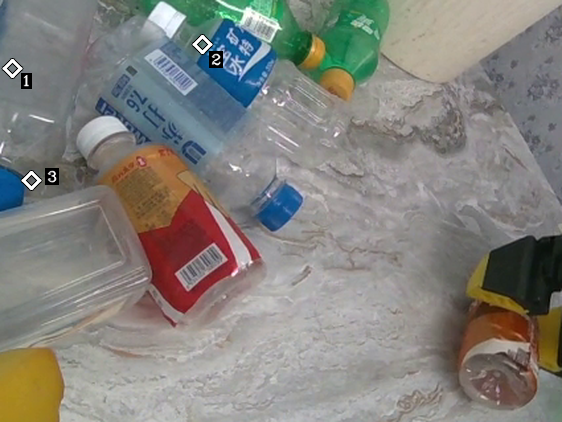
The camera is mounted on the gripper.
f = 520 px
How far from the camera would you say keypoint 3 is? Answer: About 28.9 cm.
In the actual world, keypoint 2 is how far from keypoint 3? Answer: Approximately 14.1 cm.
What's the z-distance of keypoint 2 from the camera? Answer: About 35.0 cm from the camera.
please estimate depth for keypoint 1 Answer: Its depth is about 26.6 cm.
